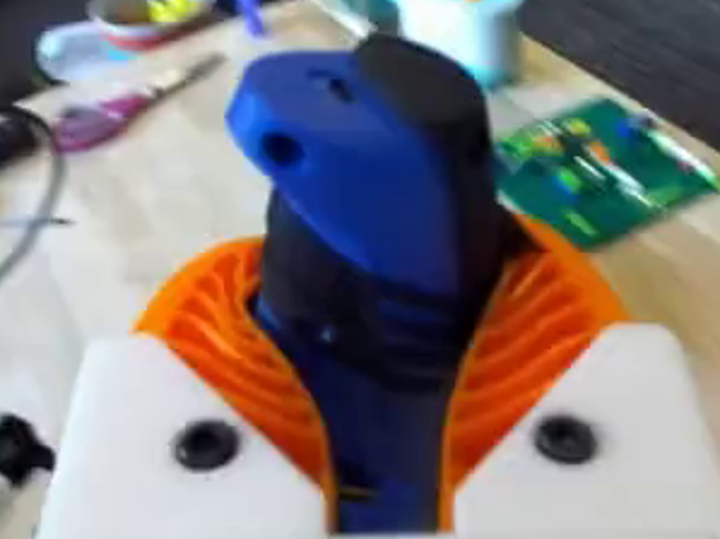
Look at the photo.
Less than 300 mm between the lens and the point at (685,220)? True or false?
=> false
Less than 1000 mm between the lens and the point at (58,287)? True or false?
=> true
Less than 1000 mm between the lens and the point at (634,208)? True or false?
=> true
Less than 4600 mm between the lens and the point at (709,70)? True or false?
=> true
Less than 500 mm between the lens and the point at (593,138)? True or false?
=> false
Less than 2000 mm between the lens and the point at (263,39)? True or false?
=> true
